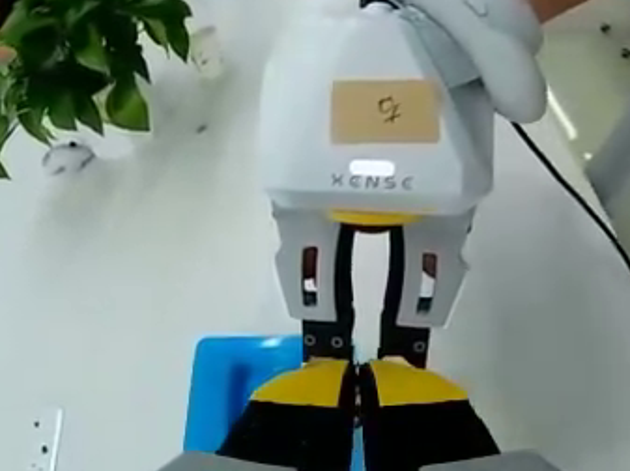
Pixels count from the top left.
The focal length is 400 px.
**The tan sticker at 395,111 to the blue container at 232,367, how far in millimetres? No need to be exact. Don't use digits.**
Two hundred eighty-four millimetres.

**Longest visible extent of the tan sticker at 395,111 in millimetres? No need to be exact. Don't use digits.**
Twenty-five millimetres.

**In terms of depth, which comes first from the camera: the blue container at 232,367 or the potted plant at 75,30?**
The blue container.

